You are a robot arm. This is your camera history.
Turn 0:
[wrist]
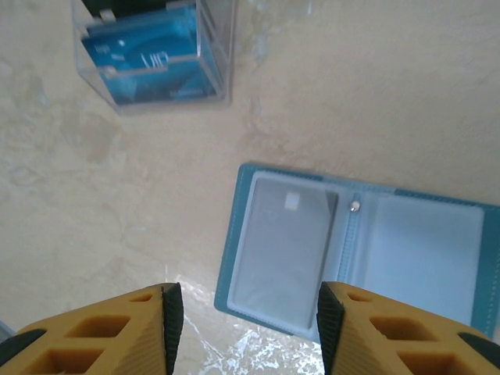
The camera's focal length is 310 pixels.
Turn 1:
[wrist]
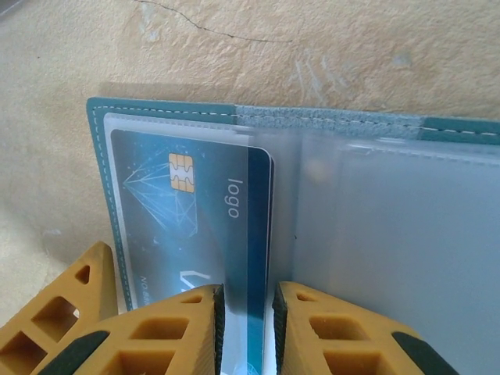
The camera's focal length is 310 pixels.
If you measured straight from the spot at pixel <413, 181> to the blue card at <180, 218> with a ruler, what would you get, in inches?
2.6 inches
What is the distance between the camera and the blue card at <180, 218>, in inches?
3.8 inches
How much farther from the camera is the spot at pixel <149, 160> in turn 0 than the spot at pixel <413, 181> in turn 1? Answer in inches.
7.3 inches
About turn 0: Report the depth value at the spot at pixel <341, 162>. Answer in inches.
7.8 inches
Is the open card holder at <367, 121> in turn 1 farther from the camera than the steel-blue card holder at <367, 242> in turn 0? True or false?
false
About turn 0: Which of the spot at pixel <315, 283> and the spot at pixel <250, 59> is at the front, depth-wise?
the spot at pixel <315, 283>
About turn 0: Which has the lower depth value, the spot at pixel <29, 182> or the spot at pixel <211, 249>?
the spot at pixel <211, 249>
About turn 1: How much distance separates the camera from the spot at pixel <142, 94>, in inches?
3.9 inches
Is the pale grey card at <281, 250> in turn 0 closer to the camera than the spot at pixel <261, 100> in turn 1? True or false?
false
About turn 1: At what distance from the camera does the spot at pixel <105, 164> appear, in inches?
4.2 inches
